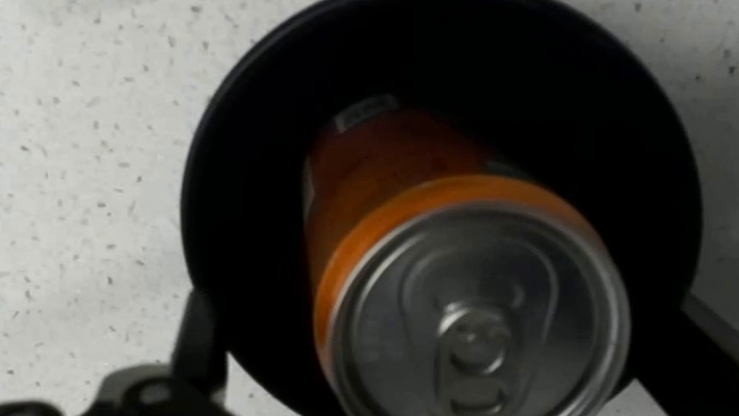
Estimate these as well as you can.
Is the can at pixel 479,342 less than 0.3 meters away from where the picture was taken?

yes

checking depth order, the surface at 536,327 or the bowl at pixel 552,86 nearer the camera?

the surface at 536,327

distance the bowl at pixel 552,86 and the can at pixel 479,342

0.067 meters

Which is further off, the surface at 419,415 or the surface at 121,140?

the surface at 121,140

what is distance of the surface at 5,218 to the camera

0.258 meters

Find the depth of the surface at 377,101.

0.175 meters

What distance is the surface at 157,37 from the camera at?

0.232 meters

What distance separates the surface at 5,218 from the surface at 536,327?

0.202 meters

